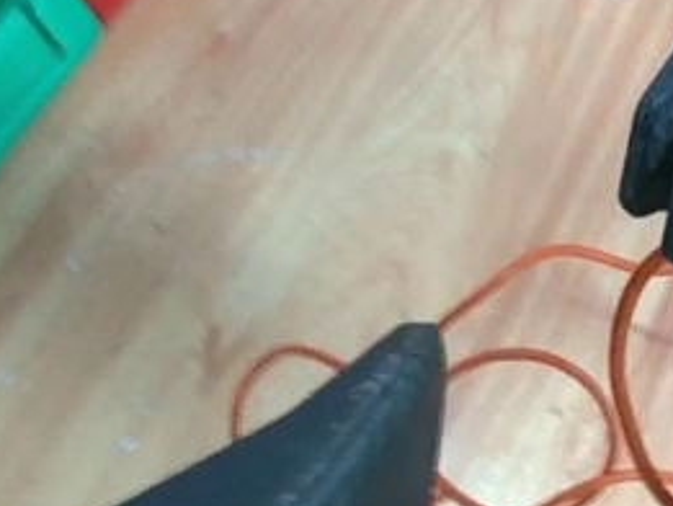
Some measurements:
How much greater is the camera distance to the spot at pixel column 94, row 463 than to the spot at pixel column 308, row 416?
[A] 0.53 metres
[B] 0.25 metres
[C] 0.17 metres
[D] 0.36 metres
B
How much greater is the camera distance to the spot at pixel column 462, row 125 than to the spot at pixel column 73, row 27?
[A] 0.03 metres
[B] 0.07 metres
B
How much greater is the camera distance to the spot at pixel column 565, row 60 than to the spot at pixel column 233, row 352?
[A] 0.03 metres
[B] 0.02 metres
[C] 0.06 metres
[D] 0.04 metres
C
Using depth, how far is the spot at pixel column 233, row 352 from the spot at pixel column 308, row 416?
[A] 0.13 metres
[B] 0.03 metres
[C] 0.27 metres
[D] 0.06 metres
C
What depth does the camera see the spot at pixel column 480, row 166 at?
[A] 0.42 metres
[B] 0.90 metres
A
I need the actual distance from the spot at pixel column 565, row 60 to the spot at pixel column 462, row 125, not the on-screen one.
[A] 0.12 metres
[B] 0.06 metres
B
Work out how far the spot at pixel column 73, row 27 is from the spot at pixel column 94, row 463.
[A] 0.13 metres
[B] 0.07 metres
A
